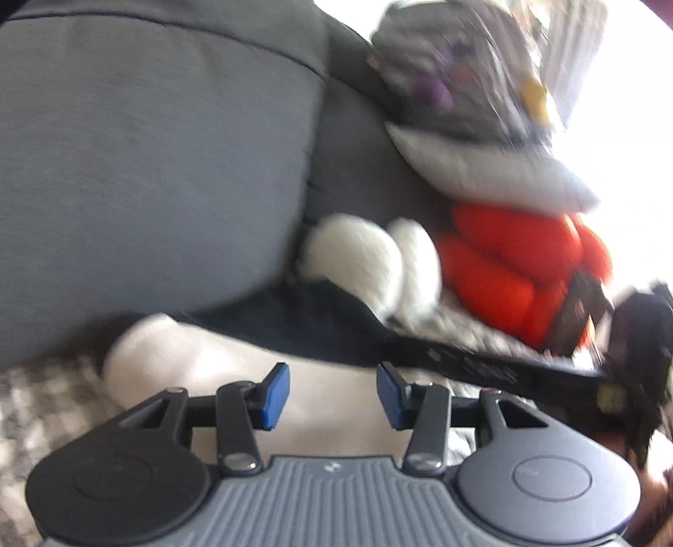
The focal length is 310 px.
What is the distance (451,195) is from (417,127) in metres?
0.136

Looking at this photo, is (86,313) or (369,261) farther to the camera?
(369,261)

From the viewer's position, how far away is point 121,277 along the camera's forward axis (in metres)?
0.165

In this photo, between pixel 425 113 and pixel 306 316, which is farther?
pixel 425 113

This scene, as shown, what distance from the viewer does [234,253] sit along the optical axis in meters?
0.235

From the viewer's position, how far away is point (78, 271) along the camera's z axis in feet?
0.461

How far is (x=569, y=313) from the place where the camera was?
369 millimetres

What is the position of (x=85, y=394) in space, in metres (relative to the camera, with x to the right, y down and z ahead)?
(-0.150, 0.060, 0.142)

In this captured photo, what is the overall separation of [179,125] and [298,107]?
0.140m

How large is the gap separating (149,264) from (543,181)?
483 millimetres

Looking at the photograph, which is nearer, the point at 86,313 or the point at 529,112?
the point at 86,313

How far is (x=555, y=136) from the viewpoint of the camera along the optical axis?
14.96 inches

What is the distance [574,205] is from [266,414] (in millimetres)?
482

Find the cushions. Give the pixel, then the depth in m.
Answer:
(517, 253), 0.423 m

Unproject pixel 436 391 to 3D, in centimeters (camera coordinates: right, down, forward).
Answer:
(3.3, 3.0, 9.3)

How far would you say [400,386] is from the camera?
10.7cm

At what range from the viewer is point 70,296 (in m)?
0.140

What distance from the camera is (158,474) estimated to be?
50mm
